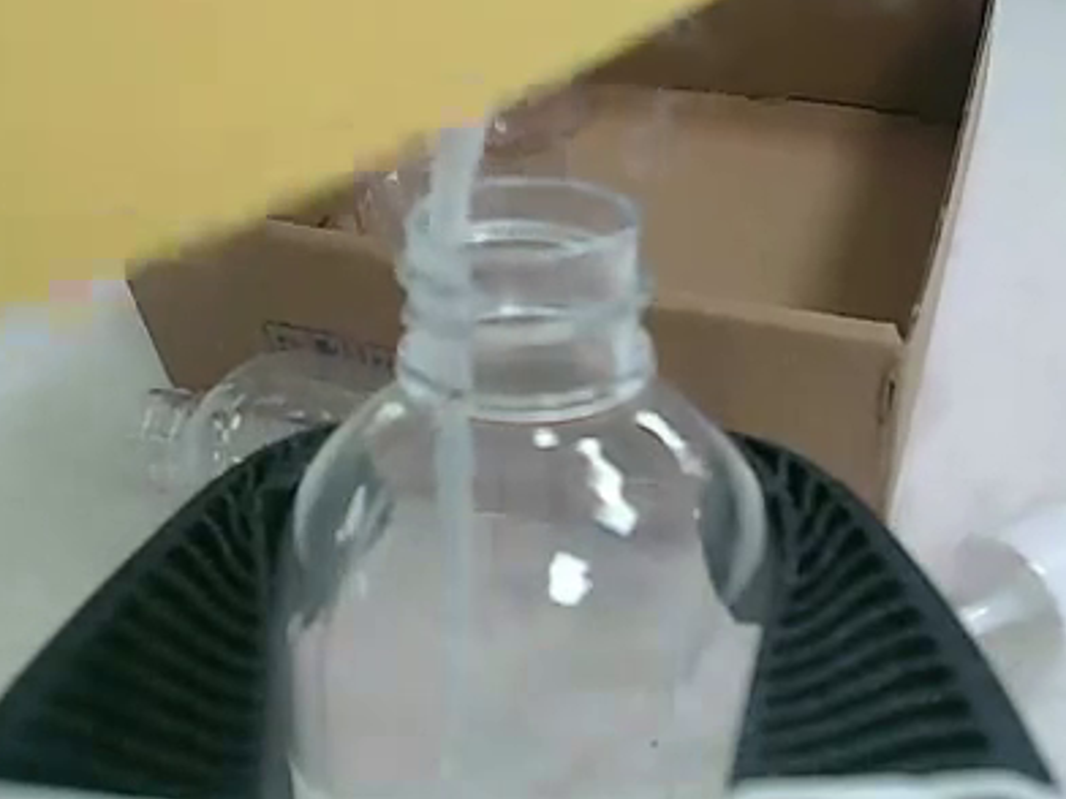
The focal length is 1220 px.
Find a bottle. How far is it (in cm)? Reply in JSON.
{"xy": [501, 637], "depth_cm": 10.5}
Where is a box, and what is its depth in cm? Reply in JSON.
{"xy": [784, 134], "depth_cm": 32.4}
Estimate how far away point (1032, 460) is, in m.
0.234
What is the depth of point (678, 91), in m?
0.347
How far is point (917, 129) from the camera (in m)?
0.321
